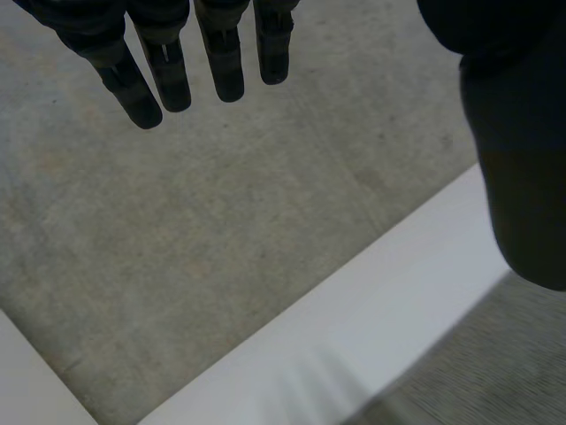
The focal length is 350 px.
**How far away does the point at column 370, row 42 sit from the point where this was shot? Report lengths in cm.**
63.8 cm

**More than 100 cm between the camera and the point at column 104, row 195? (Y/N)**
N

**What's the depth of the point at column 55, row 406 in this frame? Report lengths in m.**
0.477 m

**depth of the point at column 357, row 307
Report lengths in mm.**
464 mm

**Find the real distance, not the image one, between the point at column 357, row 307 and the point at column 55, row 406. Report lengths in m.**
0.440 m

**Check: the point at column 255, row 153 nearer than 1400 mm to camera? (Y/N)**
Y

